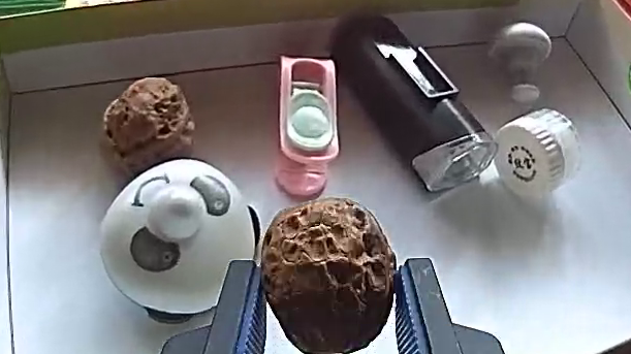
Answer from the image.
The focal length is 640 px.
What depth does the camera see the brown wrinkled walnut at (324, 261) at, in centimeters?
The depth is 10.8 cm.
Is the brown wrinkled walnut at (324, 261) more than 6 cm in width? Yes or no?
No.
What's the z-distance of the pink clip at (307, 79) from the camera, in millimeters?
I'd say 211 mm.
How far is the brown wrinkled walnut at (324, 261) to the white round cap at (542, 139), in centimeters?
About 11.1 cm apart.
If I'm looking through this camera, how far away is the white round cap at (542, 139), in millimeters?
Maybe 194 mm.
